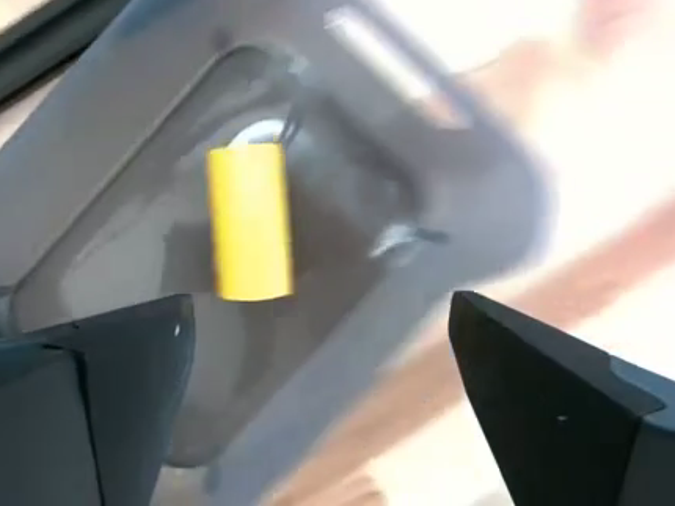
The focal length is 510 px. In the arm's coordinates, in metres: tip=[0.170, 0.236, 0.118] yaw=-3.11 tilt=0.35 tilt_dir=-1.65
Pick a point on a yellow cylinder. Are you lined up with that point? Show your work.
Yellow cylinder: pixel (247, 168)
Going straight down, the gripper lands at: (294, 276)
Offset right in the image ≈ -0.019 m
Offset up in the image ≈ 0.043 m
Image right, in the arm's axes = (cos(yaw), sin(yaw)) = (cos(-3.11), sin(-3.11)) = (-1.000, -0.032)
Image up, in the arm's axes = (-sin(yaw), cos(yaw)) = (0.032, -1.000)
Move = offset right · image right + offset up · image up = -0.019 · (-1.000, -0.032) + 0.043 · (0.032, -1.000) = (0.020, -0.042) m
Target = tip + move = (0.170, 0.236) + (0.020, -0.042) = (0.190, 0.194) m
Length of the move = √(0.020² + (-0.042)²) = 0.047 m
Lined up (within 0.02 m)? 0.047 ≥ 0.02, so no
